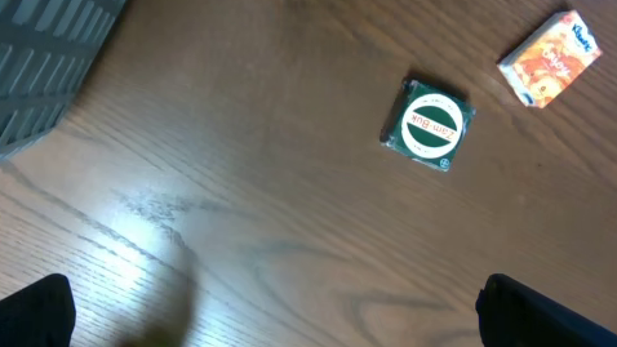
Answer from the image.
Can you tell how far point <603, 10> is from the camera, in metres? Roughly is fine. 0.41
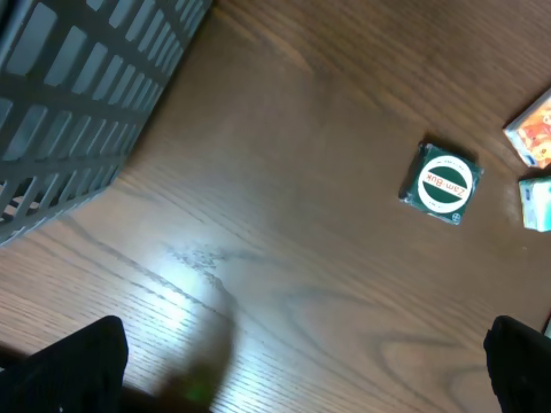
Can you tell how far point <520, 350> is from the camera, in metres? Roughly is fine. 0.08
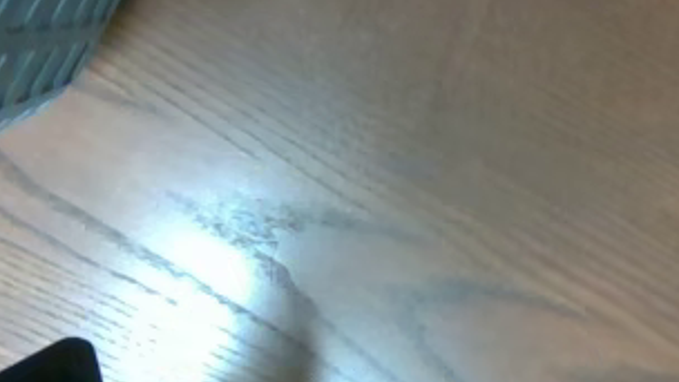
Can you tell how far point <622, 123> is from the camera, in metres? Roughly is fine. 0.37
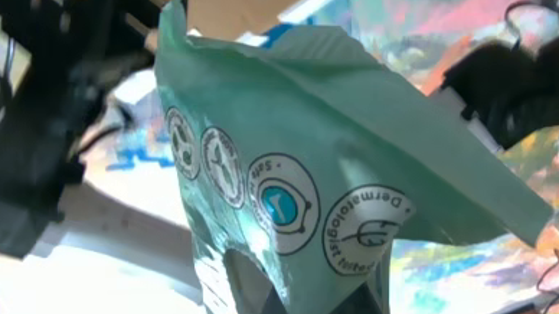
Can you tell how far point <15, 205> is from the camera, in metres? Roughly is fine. 0.36
